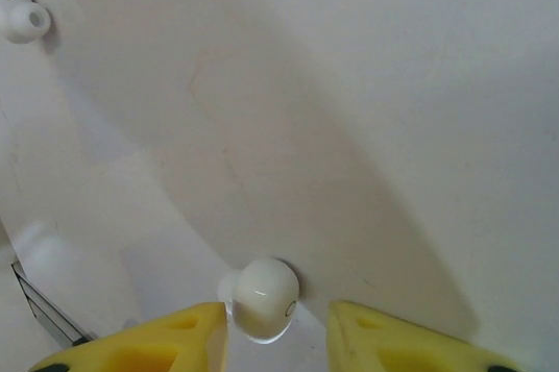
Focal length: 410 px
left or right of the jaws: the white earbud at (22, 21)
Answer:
left
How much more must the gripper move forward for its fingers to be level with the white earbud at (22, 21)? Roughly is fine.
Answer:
3 inches
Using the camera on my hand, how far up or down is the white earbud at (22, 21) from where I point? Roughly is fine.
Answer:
up by 2 inches
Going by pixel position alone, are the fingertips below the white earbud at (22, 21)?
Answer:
yes
